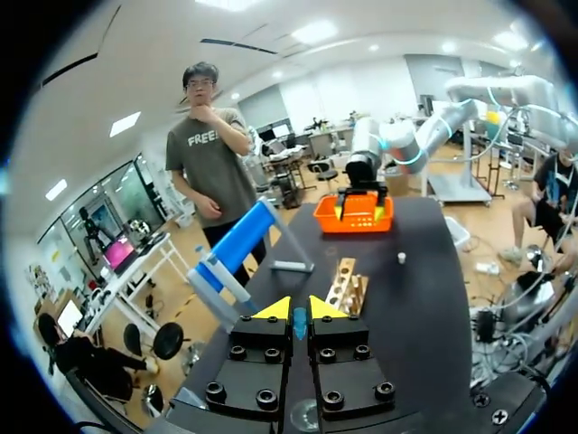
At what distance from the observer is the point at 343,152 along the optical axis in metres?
3.690

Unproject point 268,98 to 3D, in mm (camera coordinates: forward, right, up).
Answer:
(4915, -919, 3942)

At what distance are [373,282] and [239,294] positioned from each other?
0.357 metres

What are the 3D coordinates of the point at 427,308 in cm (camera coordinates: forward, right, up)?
(36.3, 31.8, -20.4)

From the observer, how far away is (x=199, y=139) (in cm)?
75.8

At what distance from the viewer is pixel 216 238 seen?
1.036 metres

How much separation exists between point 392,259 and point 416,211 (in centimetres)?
29.7

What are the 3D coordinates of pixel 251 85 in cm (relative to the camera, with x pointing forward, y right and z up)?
(384.5, -120.5, 360.4)

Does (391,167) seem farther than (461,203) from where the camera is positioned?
Yes

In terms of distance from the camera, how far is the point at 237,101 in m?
5.058

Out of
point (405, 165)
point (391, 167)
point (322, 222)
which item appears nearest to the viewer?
point (405, 165)

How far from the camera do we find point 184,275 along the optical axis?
220.5cm

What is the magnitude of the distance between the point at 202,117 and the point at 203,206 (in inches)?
16.23

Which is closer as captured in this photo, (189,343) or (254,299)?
(254,299)

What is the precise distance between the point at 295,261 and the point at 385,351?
0.426 m

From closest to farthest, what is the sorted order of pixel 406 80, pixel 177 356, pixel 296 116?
pixel 177 356, pixel 406 80, pixel 296 116

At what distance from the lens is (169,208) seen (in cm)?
417.3

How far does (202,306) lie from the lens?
1.654 metres

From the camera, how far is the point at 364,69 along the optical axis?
3.455m

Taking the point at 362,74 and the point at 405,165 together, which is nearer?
the point at 405,165

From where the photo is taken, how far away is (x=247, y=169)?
2956 mm

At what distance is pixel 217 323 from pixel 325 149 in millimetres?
3754

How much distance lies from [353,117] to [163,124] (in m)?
4.475
